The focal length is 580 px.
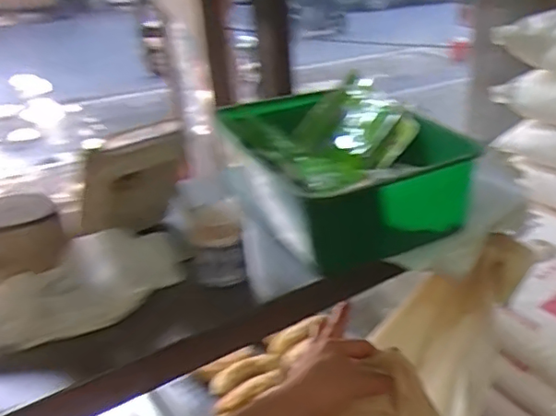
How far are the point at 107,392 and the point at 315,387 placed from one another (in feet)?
0.58

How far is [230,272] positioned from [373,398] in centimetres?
19.7

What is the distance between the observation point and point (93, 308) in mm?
529

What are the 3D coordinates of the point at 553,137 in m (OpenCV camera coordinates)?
(0.718, -0.186, 1.408)

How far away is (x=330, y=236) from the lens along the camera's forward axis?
542mm

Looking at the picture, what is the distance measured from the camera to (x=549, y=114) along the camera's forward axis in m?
1.40

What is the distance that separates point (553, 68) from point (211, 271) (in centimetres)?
116.3

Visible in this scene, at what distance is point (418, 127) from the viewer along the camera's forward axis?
2.176 ft

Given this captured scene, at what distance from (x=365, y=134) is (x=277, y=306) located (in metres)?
0.30

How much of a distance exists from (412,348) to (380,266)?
14.9 cm

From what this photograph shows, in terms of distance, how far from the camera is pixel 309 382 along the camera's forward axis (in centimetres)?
53.3

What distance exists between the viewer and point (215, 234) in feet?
1.73

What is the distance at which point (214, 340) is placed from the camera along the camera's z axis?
1.656 ft

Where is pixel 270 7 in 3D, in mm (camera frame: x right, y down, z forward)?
(-11, -453, 1339)

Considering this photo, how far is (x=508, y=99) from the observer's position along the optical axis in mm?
1502

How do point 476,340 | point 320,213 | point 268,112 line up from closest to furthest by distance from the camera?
point 320,213, point 476,340, point 268,112

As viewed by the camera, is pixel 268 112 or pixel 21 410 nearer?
pixel 21 410

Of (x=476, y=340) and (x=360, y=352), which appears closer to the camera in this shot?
(x=360, y=352)

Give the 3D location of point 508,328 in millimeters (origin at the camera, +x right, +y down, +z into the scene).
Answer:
(450, 237, 1064)

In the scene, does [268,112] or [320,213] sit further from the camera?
[268,112]

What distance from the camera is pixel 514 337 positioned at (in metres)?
1.06

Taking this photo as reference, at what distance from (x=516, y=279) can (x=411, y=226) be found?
0.21 m

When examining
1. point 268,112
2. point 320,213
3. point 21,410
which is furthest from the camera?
point 268,112
